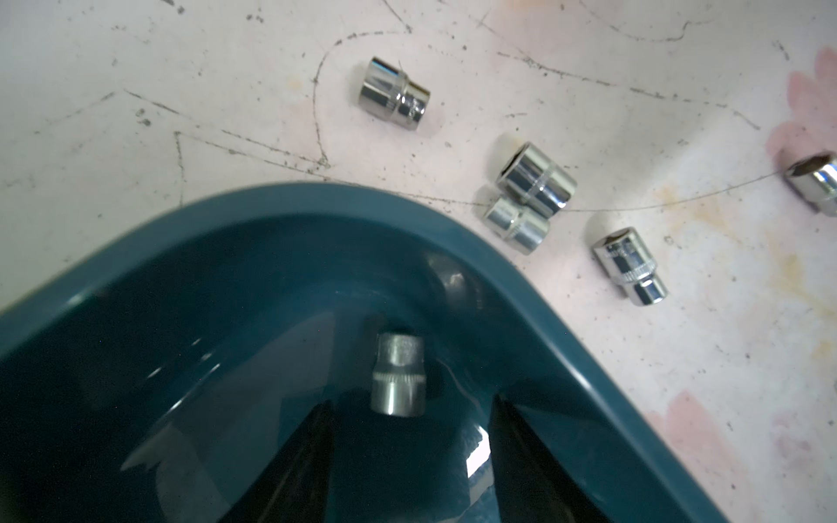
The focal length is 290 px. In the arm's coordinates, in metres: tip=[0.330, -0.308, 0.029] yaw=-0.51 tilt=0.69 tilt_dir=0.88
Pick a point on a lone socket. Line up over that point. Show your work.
Lone socket: pixel (399, 378)
Spot straight below the gripper: (413, 420)
Error right in the image: about -0.005 m
Error up in the image: about 0.012 m
Image right, in the arm's axes = (cos(yaw), sin(yaw)) = (cos(-0.51), sin(-0.51)) = (0.873, -0.488)
Image up, in the arm's axes = (-sin(yaw), cos(yaw)) = (0.488, 0.873)
Move = error right * image right + error up * image up = -0.005 * (0.873, -0.488) + 0.012 * (0.488, 0.873) = (0.001, 0.013) m
New position = tip + move = (0.330, -0.308) + (0.001, 0.013) = (0.331, -0.295) m
Distance to move = sqrt(0.001^2 + 0.013^2) = 0.013 m
Lined up before the move (within 0.02 m)? 0.013 < 0.02, so yes
